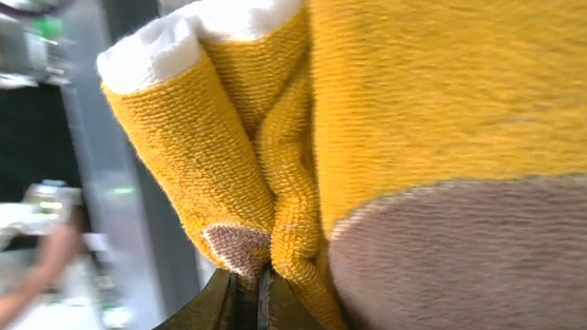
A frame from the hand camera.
Question: How far from the tips of my gripper is the brown-and-yellow towel near (433, 85) in cm?
Answer: 9.0

